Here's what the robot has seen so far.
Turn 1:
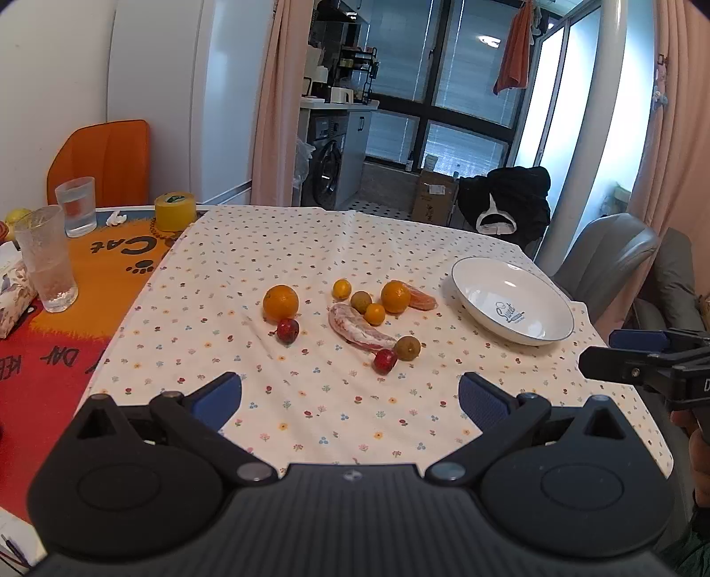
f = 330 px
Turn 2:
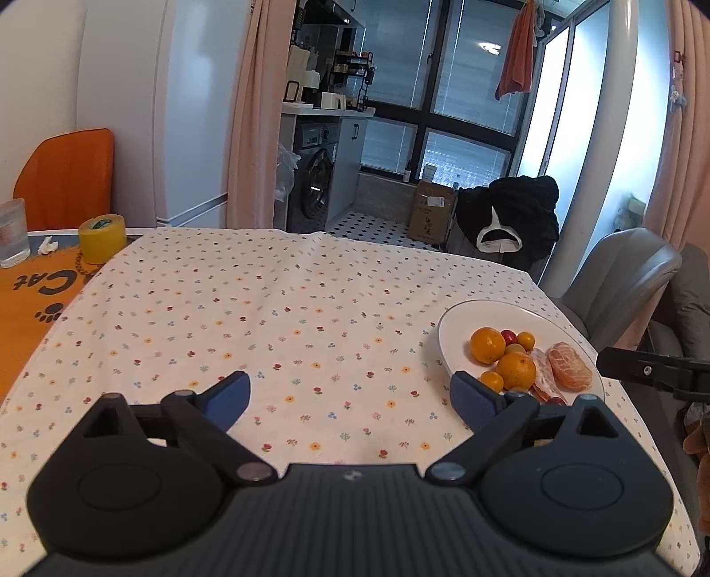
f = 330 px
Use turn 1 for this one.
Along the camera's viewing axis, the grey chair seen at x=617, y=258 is 89 cm out.
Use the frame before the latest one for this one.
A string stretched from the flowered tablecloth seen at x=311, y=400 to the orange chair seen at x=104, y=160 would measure 112 cm.
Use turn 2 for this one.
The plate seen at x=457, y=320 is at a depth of 35 cm.
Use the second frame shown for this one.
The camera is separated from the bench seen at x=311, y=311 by 37 cm.
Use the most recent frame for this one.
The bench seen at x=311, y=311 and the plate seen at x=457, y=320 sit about 16 cm from each other.
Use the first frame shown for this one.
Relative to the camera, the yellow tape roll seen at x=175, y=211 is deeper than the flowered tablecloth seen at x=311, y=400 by 21 cm.
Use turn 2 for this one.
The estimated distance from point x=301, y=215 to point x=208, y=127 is 95 cm.
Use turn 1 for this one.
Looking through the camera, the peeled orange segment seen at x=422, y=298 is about 43 cm away.
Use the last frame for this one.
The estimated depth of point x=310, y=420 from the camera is 25 cm.
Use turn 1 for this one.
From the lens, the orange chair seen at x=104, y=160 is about 82 cm away.
